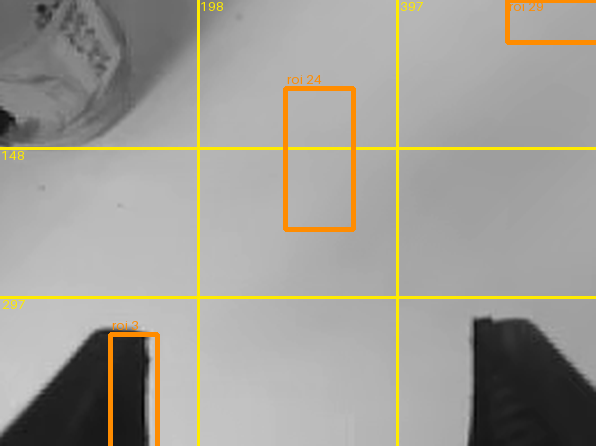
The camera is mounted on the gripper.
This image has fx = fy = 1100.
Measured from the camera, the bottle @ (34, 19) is 0.27 m away.
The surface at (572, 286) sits 0.42 m from the camera.
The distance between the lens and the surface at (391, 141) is 0.43 m.
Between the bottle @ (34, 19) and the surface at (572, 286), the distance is 0.24 m.
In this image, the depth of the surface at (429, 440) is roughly 0.42 m.
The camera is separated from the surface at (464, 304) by 0.42 m.
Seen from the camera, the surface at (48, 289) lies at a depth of 0.43 m.
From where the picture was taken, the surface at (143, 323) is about 0.42 m away.
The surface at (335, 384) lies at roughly 0.42 m from the camera.
